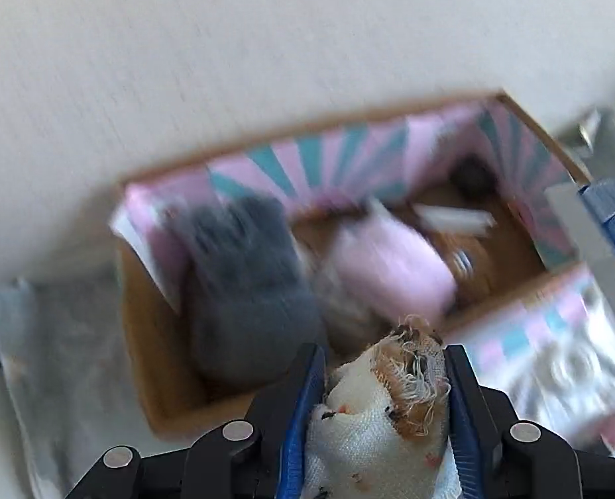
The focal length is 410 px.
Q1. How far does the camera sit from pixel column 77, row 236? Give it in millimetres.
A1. 298

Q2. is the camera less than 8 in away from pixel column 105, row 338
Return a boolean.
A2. False

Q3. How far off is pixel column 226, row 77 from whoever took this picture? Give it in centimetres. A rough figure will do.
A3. 24

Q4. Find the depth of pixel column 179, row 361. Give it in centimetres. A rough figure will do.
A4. 25

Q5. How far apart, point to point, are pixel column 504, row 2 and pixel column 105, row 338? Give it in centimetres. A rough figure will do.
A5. 41

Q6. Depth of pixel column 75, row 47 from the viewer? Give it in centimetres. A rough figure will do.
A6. 19

